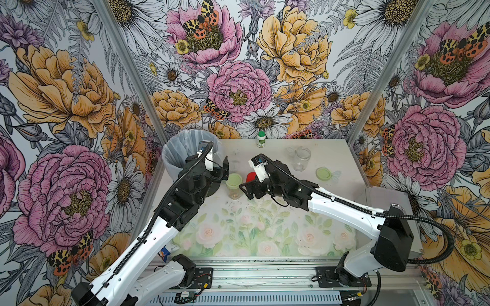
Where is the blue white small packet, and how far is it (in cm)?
(163, 253), 78.6 cm
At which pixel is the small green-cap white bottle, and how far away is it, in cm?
(261, 142), 116.7 cm
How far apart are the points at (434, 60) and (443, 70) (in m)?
0.061
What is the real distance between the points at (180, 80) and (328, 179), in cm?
92.9
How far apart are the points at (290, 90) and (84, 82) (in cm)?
85.0
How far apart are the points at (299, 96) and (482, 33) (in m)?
0.632
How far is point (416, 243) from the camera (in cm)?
68.9
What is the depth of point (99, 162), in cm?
72.4
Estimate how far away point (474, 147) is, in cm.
58.5
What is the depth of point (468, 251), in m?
0.604
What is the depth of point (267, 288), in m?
0.739
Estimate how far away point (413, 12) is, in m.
0.758
